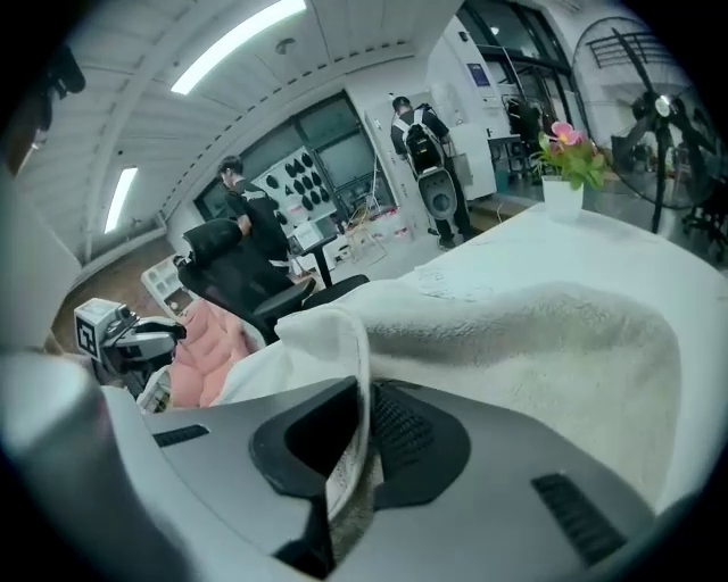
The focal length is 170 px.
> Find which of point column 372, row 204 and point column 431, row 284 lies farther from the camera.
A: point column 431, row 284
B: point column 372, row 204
B
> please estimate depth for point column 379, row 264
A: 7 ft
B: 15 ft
A
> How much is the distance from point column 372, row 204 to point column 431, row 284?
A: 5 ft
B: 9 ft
B
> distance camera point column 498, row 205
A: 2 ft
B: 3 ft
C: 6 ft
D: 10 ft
C
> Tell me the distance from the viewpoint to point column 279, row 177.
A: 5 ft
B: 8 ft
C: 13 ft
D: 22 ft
B
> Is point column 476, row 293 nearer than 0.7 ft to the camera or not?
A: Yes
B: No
A
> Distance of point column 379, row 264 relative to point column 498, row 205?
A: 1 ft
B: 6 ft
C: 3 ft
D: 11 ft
B
